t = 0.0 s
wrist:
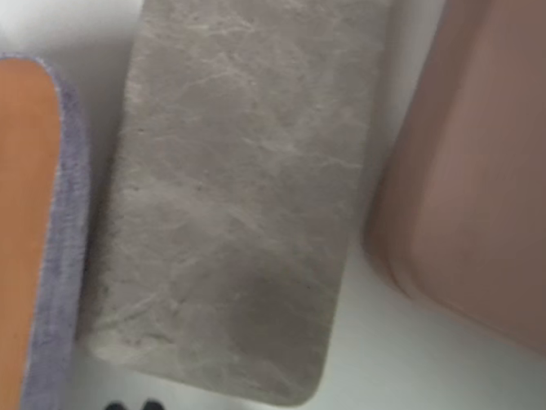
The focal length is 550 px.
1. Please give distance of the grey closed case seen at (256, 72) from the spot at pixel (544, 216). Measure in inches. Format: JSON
{"answer_in": 3.4}
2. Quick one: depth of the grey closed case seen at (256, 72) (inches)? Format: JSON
{"answer_in": 5.7}
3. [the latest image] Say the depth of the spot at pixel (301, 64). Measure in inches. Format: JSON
{"answer_in": 5.9}
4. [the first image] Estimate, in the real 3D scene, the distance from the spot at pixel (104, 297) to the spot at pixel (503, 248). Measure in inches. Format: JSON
{"answer_in": 4.2}
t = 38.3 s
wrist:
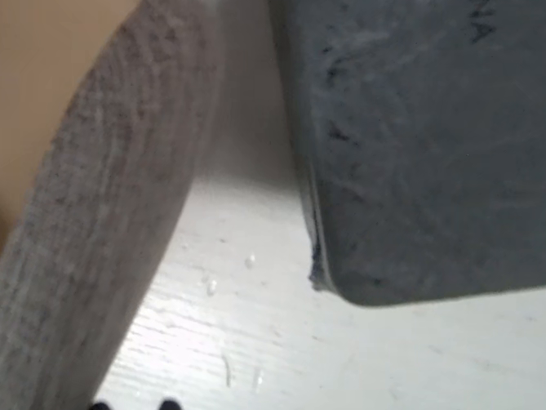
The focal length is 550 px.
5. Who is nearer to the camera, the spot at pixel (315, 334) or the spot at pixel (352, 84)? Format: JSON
{"answer": "spot at pixel (352, 84)"}
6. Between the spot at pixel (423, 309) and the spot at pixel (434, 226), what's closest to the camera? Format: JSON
{"answer": "spot at pixel (434, 226)"}
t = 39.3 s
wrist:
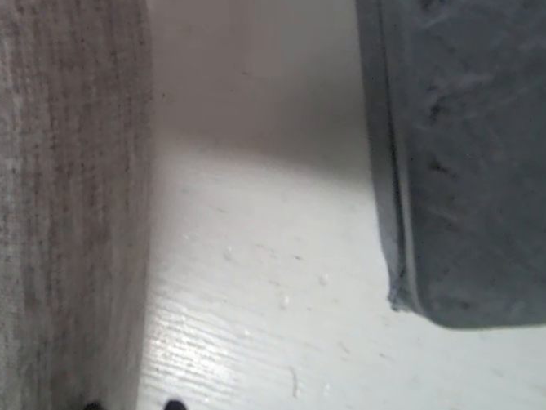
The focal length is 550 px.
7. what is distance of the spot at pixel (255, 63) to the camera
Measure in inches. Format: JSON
{"answer_in": 5.8}
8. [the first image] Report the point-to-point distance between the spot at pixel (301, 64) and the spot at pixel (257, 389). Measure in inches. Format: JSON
{"answer_in": 3.1}
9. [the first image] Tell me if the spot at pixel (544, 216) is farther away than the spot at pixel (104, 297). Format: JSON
{"answer": true}
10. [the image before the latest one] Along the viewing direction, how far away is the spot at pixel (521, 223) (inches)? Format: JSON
{"answer_in": 4.9}
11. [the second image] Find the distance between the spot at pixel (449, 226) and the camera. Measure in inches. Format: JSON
{"answer_in": 4.8}
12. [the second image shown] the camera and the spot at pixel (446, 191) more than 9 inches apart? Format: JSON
{"answer": false}
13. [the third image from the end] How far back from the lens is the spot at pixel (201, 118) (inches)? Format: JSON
{"answer_in": 5.6}
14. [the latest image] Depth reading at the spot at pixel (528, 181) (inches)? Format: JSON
{"answer_in": 5.1}
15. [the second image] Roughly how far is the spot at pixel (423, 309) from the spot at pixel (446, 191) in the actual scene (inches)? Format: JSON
{"answer_in": 2.1}
